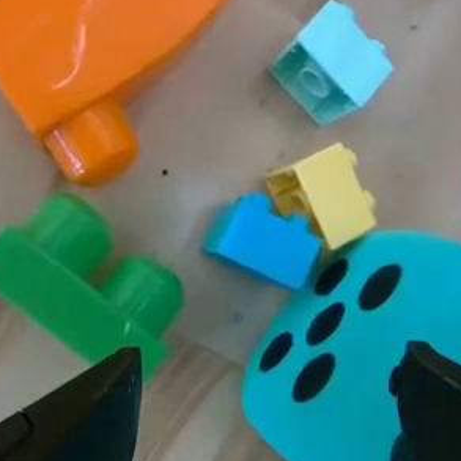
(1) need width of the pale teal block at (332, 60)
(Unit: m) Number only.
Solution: 0.032
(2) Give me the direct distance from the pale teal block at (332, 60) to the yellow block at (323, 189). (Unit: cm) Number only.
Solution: 4.3
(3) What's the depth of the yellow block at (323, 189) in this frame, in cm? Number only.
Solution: 17.0
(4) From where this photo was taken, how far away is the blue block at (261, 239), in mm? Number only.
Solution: 166
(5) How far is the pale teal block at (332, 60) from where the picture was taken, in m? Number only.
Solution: 0.168
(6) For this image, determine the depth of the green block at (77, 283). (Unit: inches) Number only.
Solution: 6.0
